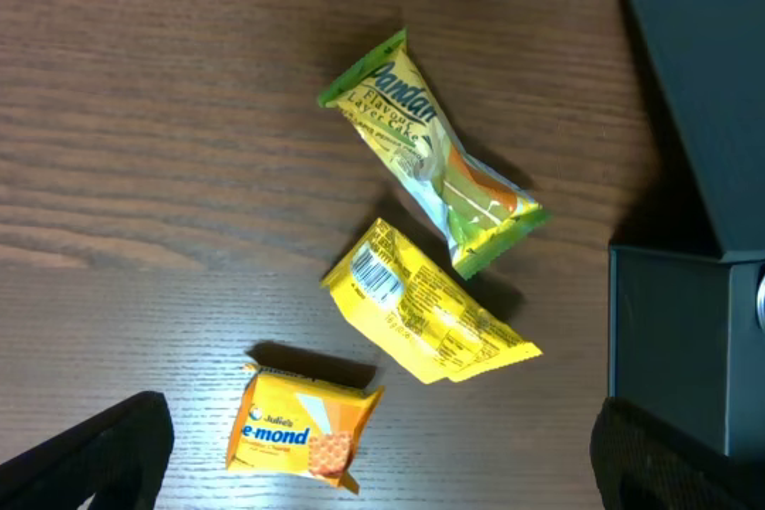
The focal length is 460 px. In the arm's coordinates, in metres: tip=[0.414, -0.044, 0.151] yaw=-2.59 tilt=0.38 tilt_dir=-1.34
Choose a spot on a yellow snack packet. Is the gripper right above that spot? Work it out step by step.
Yellow snack packet: at (401, 302)
Spot straight below the gripper: (343, 296)
Offset right in the picture: about 0.028 m
Offset up in the picture: about -0.002 m
Picture right, in the arm's axes = (cos(yaw), sin(yaw)) = (cos(-2.59), sin(-2.59)) = (-0.852, -0.524)
Picture up, in the arm's axes = (-sin(yaw), cos(yaw)) = (0.524, -0.852)
Move = offset right * picture right + offset up * picture up = 0.028 * (-0.852, -0.524) + (-0.002) * (0.524, -0.852) = (-0.025, -0.013) m
New position = tip + move = (0.414, -0.044) + (-0.025, -0.013) = (0.389, -0.057) m
Length of the move = sqrt((-0.025)^2 + (-0.013)^2) = 0.028 m
Lined up (within 0.02 m)? 0.028 >= 0.02, so no
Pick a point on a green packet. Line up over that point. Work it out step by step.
Green packet: at (480, 210)
Spot straight below the gripper: (343, 296)
Offset right in the picture: about 0.065 m
Offset up in the picture: about 0.043 m
Picture right, in the arm's axes = (cos(yaw), sin(yaw)) = (cos(-2.59), sin(-2.59)) = (-0.852, -0.524)
Picture up, in the arm's axes = (-sin(yaw), cos(yaw)) = (0.524, -0.852)
Move = offset right * picture right + offset up * picture up = 0.065 * (-0.852, -0.524) + 0.043 * (0.524, -0.852) = (-0.033, -0.071) m
New position = tip + move = (0.414, -0.044) + (-0.033, -0.071) = (0.381, -0.115) m
Length of the move = sqrt((-0.033)^2 + (-0.071)^2) = 0.078 m
Lined up before moving (within 0.02 m)? 0.078 >= 0.02, so no
